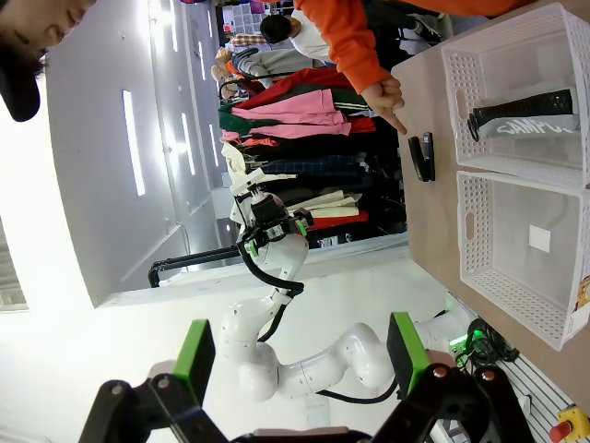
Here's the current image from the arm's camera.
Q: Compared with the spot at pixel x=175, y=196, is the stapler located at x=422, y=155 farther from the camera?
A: No.
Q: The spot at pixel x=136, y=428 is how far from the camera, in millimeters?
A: 89 millimeters.
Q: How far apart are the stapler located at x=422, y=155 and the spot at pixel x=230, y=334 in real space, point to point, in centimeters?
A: 68.0 centimeters.
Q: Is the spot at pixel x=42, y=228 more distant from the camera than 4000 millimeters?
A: No.
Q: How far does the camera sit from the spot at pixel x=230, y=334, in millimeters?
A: 866 millimeters.
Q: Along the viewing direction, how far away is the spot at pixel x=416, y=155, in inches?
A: 30.0 inches.
